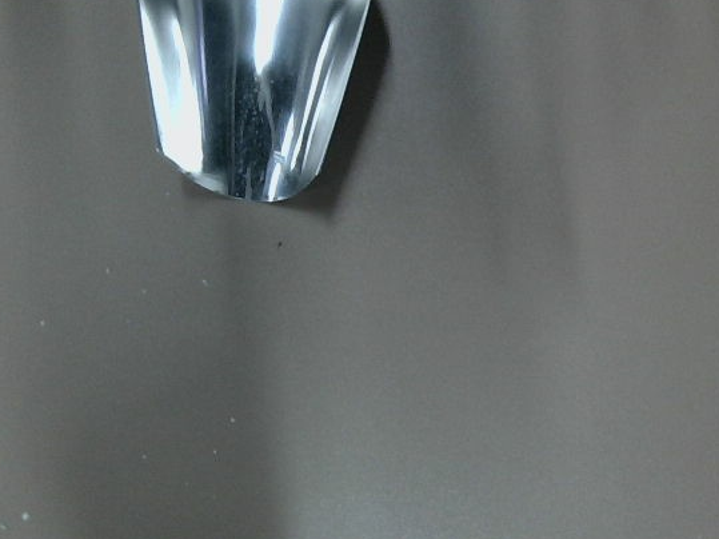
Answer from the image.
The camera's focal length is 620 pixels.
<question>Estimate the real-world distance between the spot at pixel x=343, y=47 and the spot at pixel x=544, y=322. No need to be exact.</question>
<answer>15 cm</answer>
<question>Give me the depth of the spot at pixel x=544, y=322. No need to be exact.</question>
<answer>28 cm</answer>
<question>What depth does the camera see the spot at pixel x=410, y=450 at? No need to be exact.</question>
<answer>28 cm</answer>
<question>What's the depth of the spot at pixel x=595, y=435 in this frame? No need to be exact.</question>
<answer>28 cm</answer>
